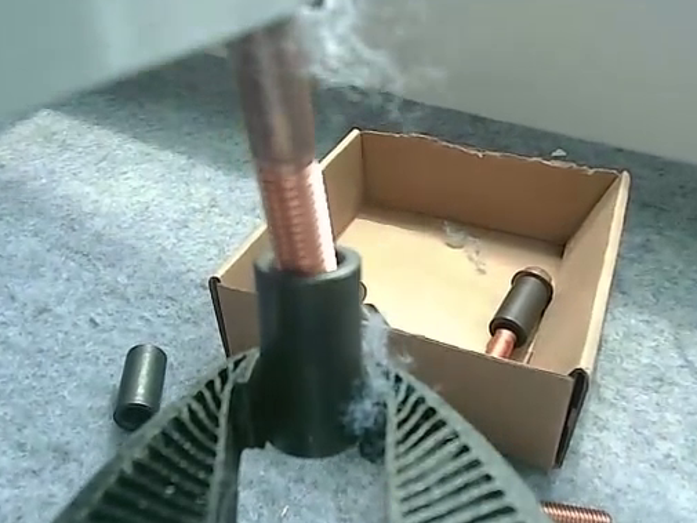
farther one between the loose black sleeve at 141,384 and the loose bolt at 580,516	The loose black sleeve.
more remote of the surface at 468,7 and the surface at 289,134	The surface at 468,7.
depth reading for the surface at 602,72	42.9cm.
proximity winner the surface at 551,195 vs the surface at 58,391	The surface at 58,391.
line length the surface at 551,195 to the loose bolt at 580,516	17.3cm.
lens-to-surface at 501,189 distance	34.5cm.
the surface at 75,409 range from camera	27.3cm.
